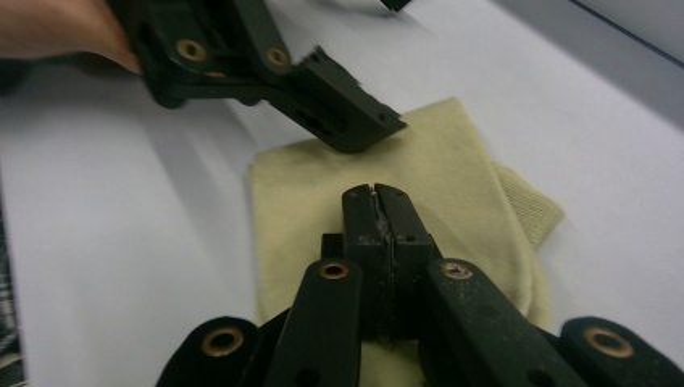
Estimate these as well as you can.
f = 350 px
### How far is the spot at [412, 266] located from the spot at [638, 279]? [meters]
Approx. 0.087 meters

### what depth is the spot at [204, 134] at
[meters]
Approx. 0.148 meters

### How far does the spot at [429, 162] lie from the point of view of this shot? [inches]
Approx. 4.1 inches

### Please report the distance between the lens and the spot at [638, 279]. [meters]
Approx. 0.109 meters

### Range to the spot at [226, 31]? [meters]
Approx. 0.089 meters

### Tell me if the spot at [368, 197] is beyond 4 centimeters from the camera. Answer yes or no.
Yes

